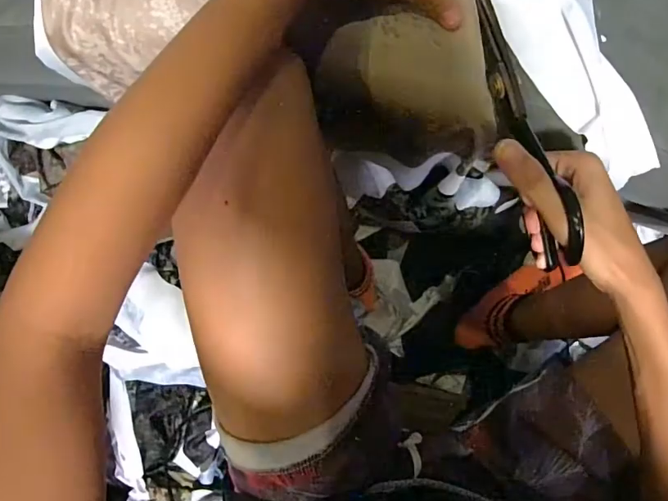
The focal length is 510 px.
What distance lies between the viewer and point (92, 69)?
368mm

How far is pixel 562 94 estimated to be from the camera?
0.33m

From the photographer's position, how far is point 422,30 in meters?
0.32

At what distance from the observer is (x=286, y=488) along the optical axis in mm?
339

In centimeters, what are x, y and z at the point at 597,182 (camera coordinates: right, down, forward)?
(16.1, -4.4, 27.9)

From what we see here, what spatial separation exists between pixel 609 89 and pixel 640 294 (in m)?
0.16

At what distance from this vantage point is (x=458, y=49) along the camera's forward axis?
0.32 metres

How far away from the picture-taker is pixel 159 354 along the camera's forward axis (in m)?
0.64

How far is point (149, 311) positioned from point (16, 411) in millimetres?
460

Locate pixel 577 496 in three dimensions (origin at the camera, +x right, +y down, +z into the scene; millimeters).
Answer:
(210, 217, 366)

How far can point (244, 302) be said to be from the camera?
302 mm

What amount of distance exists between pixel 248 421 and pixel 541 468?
0.848 ft

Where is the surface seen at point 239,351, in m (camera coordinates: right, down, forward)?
(-0.060, 0.063, 0.309)

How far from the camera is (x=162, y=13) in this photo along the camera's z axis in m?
0.33

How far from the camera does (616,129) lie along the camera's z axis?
332 millimetres
